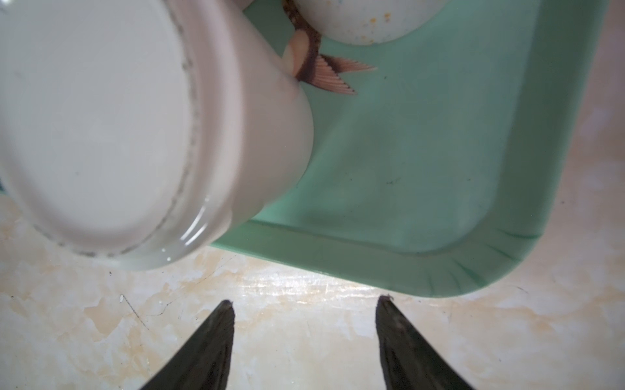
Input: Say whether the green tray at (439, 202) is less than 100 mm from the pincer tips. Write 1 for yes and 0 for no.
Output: 1
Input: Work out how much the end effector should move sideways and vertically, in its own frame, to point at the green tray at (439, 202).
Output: 69 mm right, 31 mm up
